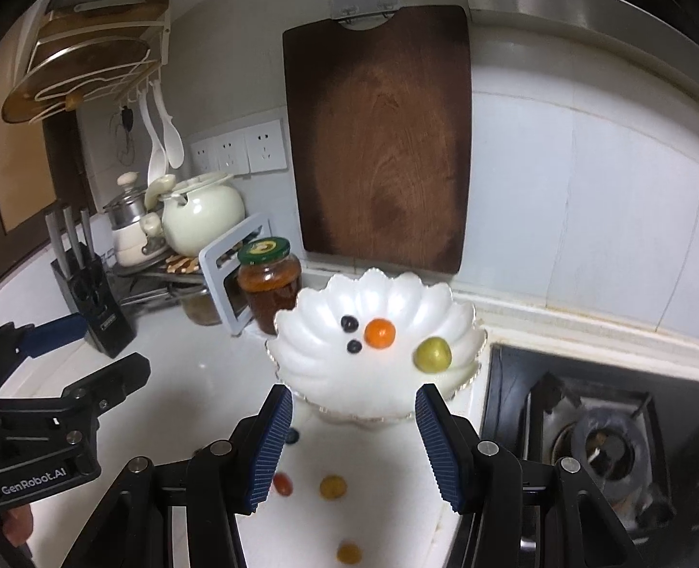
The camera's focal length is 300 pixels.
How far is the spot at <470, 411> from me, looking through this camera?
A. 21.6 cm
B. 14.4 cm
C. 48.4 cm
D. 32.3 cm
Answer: D
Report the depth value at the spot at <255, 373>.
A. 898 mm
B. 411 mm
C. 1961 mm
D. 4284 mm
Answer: B
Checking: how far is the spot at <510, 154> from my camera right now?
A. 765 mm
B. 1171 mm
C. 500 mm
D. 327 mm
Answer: D
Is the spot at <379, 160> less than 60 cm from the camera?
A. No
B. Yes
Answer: B
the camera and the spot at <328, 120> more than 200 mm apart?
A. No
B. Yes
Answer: B
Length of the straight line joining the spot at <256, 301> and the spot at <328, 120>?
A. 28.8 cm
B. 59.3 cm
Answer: A
